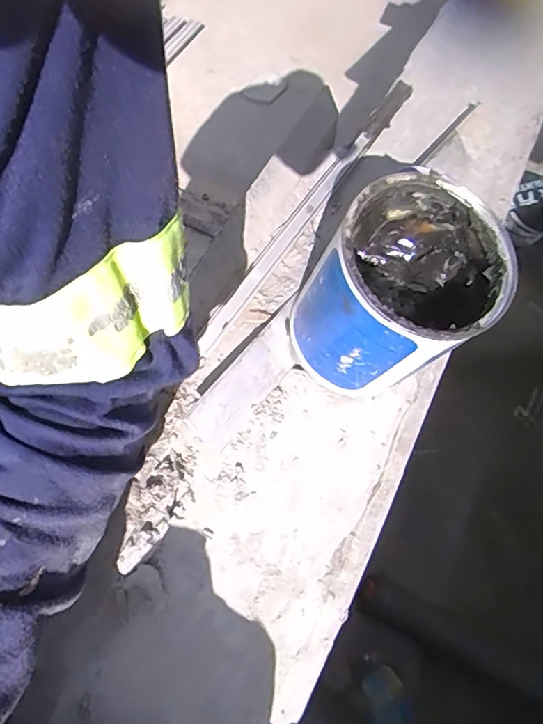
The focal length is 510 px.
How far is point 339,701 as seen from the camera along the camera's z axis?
1218 millimetres

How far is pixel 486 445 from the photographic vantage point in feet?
4.67

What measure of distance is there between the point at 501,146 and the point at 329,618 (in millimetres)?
432

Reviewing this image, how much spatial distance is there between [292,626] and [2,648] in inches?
6.85

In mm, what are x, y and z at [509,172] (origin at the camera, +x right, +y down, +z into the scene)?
(217, -173, 468)

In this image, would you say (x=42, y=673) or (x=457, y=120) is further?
(x=457, y=120)

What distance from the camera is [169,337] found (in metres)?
0.23

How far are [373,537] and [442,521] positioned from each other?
118.7 centimetres

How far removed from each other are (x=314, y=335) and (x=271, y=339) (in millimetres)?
47

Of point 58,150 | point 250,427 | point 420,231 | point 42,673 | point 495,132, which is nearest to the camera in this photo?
point 58,150

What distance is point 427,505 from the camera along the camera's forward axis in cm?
142.3

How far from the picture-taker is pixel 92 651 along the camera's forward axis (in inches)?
11.62

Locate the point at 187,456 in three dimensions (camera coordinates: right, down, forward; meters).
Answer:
(-0.058, 0.065, 0.353)

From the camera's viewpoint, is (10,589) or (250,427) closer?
(10,589)

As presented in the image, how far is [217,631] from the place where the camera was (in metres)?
0.31

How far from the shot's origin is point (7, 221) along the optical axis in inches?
5.80

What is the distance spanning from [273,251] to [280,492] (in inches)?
7.41

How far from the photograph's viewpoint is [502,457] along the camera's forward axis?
4.595 ft

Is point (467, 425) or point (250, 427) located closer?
point (250, 427)

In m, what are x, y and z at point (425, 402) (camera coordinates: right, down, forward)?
(0.112, 0.030, 0.374)

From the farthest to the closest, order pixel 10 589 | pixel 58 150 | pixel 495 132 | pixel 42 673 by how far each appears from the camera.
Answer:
1. pixel 495 132
2. pixel 42 673
3. pixel 10 589
4. pixel 58 150

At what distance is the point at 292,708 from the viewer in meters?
0.29
